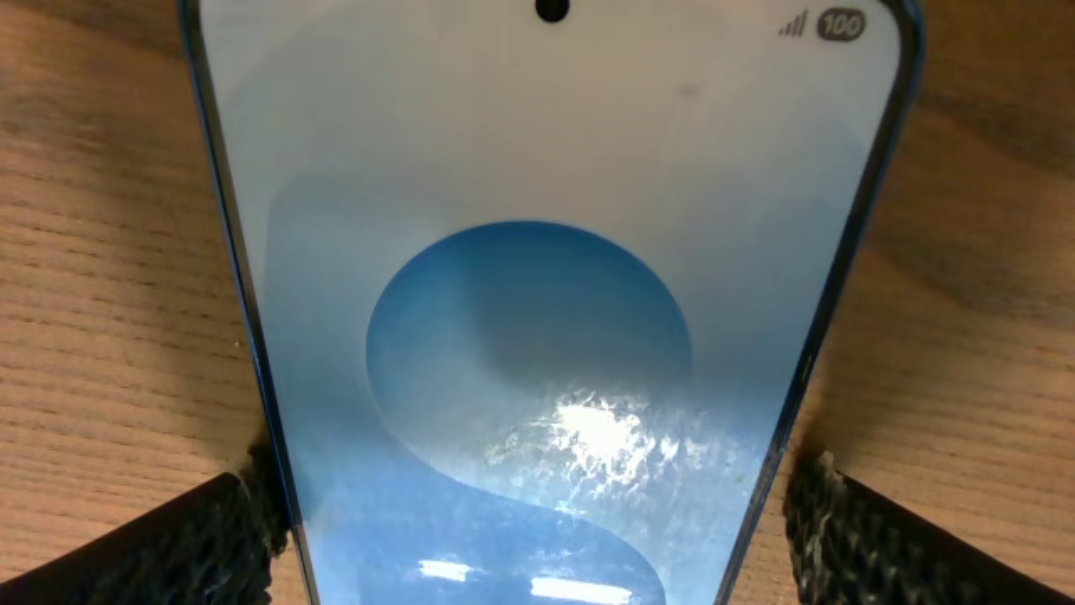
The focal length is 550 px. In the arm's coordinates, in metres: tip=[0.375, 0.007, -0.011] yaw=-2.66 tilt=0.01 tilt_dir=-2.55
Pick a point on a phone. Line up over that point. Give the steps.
Phone: pixel (546, 185)
Where the gripper would land: (536, 496)
Offset right in the picture ≈ 0.000 m
Offset up in the picture ≈ 0.056 m
Picture right, in the arm's axes = (cos(yaw), sin(yaw)) = (cos(-2.66), sin(-2.66)) = (-0.886, -0.463)
Picture up, in the arm's axes = (-sin(yaw), cos(yaw)) = (0.463, -0.886)
Move = offset right × picture right + offset up × picture up = 0.000 × (-0.886, -0.463) + 0.056 × (0.463, -0.886) = (0.026, -0.050) m
Goal = tip + move = (0.375, 0.007) + (0.026, -0.050) = (0.401, -0.043) m
Distance to move = √(0.026² + (-0.050)²) = 0.056 m
Lined up already (within 0.02 m)? 0.056 ≥ 0.02, so no
